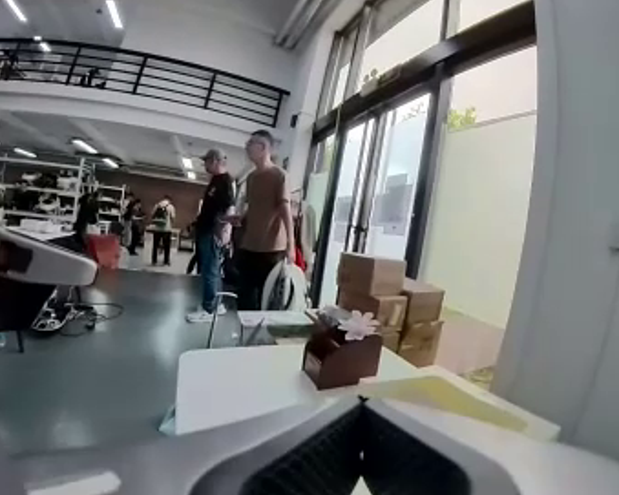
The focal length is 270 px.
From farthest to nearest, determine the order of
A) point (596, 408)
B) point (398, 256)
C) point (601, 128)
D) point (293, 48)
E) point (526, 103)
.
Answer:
point (293, 48)
point (398, 256)
point (526, 103)
point (601, 128)
point (596, 408)

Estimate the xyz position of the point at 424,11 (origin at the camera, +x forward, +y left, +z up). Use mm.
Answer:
(2100, -1026, 2371)

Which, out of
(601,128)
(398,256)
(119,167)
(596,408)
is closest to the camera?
(596,408)

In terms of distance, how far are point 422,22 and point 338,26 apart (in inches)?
89.20

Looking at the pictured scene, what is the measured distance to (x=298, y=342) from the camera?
1202 millimetres

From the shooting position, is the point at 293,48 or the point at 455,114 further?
the point at 293,48

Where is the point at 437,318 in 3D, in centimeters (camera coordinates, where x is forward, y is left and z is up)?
(135.4, -68.6, -39.0)

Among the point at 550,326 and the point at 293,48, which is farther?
the point at 293,48

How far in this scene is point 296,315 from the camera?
1381 millimetres

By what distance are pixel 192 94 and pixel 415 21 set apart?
366.8cm

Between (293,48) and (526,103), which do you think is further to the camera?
(293,48)

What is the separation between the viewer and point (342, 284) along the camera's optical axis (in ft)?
4.219

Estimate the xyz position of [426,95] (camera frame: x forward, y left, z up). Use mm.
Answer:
(1976, -918, 1271)

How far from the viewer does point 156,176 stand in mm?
6443

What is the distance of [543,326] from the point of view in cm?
76.2

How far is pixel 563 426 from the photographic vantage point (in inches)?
23.74

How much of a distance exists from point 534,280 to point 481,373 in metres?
0.745

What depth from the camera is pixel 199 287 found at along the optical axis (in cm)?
413.8

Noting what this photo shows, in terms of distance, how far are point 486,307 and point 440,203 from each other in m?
0.781

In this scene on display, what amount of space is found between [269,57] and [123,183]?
14.760ft

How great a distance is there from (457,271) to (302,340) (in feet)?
3.396

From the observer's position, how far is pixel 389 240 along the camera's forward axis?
217.4 cm

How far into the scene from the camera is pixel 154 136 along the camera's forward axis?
4.743 m
